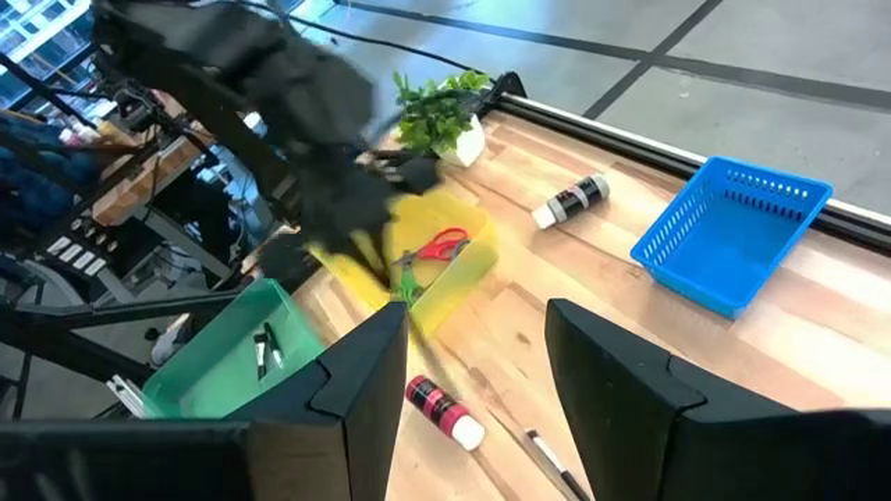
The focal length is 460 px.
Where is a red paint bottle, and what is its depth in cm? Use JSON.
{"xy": [443, 411], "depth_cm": 47.7}
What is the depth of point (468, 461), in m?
0.466
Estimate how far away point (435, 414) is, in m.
0.482
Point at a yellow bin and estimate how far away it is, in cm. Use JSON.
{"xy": [432, 213], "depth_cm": 71.6}
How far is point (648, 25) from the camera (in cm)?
211.1
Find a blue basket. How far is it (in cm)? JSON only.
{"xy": [713, 248], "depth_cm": 48.1}
